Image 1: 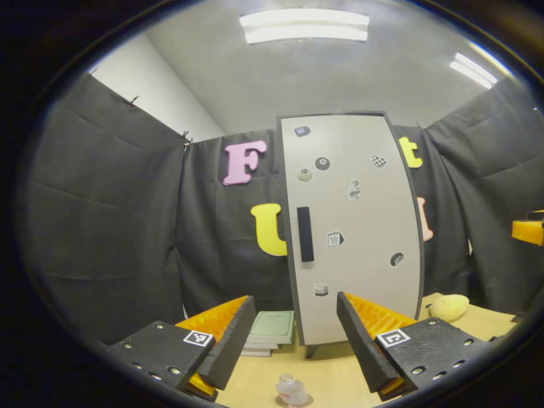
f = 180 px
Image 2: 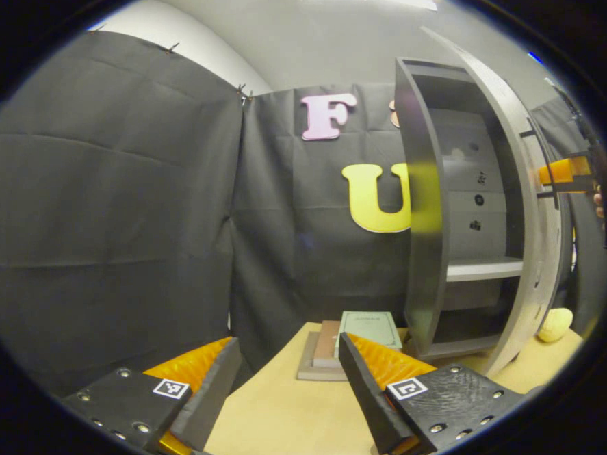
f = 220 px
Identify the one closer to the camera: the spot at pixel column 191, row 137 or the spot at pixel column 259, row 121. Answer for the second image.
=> The spot at pixel column 191, row 137
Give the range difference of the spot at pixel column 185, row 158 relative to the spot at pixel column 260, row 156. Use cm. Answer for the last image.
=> -25.7 cm
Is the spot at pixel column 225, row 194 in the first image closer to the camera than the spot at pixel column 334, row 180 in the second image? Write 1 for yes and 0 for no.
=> 0
